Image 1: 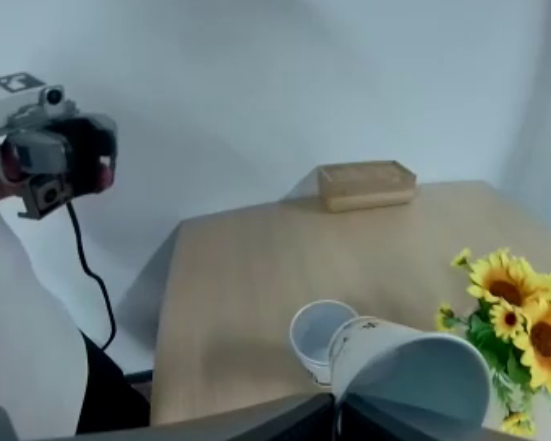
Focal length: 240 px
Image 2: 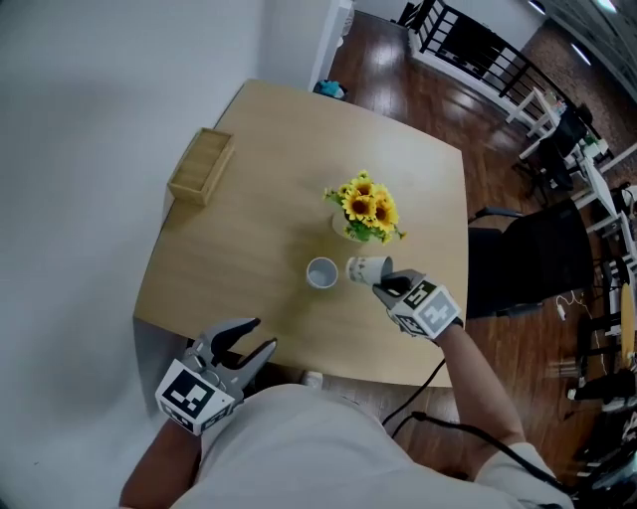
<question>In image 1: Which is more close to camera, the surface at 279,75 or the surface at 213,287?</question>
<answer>the surface at 213,287</answer>
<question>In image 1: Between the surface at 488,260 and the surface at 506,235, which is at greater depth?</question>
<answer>the surface at 506,235</answer>
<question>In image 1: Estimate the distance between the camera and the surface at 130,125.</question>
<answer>54 cm</answer>
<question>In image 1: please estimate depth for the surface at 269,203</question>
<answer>67 cm</answer>
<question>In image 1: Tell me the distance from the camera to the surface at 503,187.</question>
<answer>75 cm</answer>
